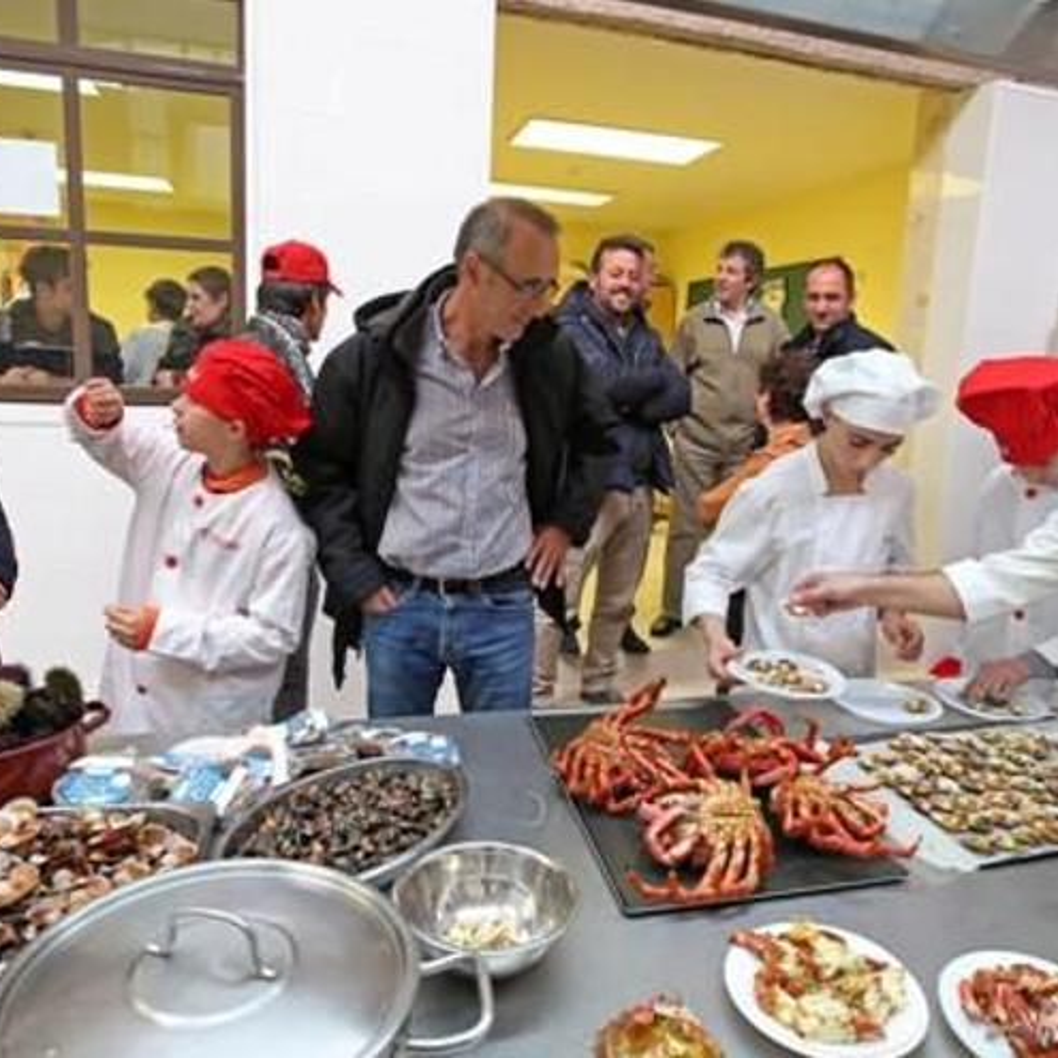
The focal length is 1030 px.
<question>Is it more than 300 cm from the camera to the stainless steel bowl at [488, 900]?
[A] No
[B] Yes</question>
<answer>A</answer>
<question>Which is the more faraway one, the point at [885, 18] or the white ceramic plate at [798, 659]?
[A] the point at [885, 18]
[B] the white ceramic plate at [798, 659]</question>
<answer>B</answer>
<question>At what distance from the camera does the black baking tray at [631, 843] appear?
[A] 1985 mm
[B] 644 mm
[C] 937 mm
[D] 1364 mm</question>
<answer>D</answer>
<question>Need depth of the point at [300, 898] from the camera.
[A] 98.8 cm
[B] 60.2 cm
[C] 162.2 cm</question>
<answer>A</answer>
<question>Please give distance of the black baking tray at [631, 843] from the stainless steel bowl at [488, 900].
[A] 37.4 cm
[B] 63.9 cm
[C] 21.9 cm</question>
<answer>C</answer>
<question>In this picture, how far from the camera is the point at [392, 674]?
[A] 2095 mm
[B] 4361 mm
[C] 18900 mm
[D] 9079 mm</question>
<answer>A</answer>
